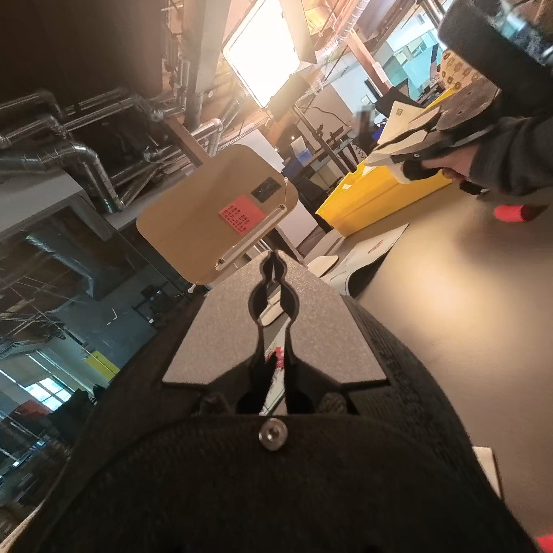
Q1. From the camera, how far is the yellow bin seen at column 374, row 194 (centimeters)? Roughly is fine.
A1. Somewhere near 47 centimeters.

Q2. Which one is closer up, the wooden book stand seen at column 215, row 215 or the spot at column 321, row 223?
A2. The wooden book stand seen at column 215, row 215 is closer to the camera.

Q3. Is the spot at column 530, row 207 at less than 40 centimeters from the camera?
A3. yep

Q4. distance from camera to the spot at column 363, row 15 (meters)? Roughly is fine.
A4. 4.73 meters.

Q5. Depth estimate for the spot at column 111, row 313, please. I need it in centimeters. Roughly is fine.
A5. 486 centimeters or so.

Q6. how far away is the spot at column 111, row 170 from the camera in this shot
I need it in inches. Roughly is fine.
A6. Roughly 122 inches.

